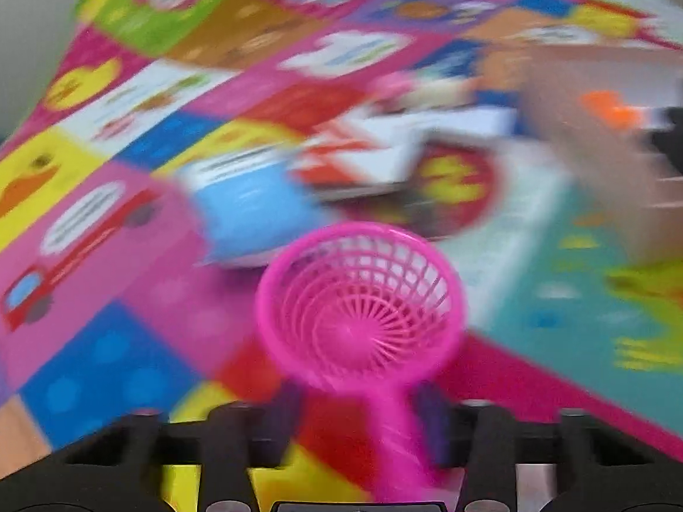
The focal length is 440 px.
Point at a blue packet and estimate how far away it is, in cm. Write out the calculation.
Location: (249, 199)
Endpoints: (204, 220), (304, 187)
Size in the image = sqrt((304 - 204)^2 + (220 - 187)^2) = 105 px
Actual size: about 6.0 cm
Distance from the camera = focal length * actual size / size in the image = 440 * 6.0 / 105 = 25.1 cm
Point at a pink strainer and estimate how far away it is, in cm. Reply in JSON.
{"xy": [363, 286], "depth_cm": 14.9}
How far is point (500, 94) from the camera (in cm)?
37.4
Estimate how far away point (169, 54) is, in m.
0.566
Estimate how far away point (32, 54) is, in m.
0.978
